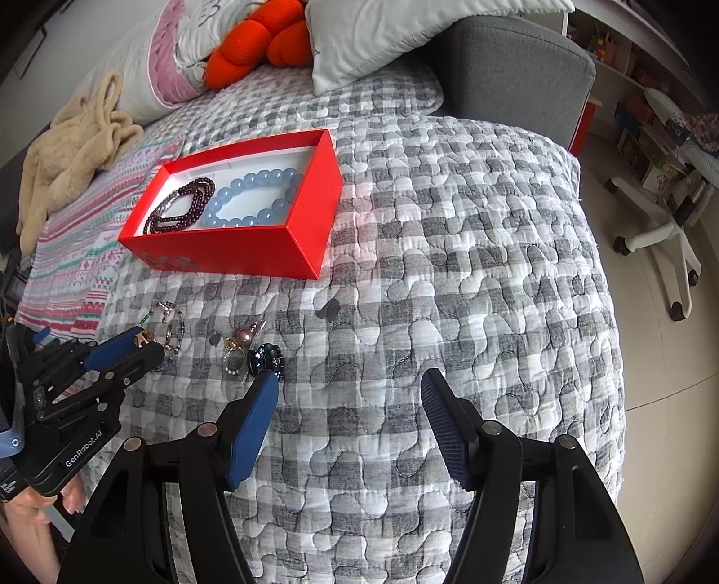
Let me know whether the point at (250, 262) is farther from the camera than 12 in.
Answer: no
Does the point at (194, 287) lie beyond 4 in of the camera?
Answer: yes
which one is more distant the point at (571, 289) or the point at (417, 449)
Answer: the point at (571, 289)
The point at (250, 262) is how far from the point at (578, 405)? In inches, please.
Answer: 9.3 in
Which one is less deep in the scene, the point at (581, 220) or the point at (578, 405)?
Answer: the point at (578, 405)
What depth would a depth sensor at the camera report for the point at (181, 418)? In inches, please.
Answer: 6.2 in
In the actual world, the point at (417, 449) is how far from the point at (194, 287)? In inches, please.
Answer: 8.1 in
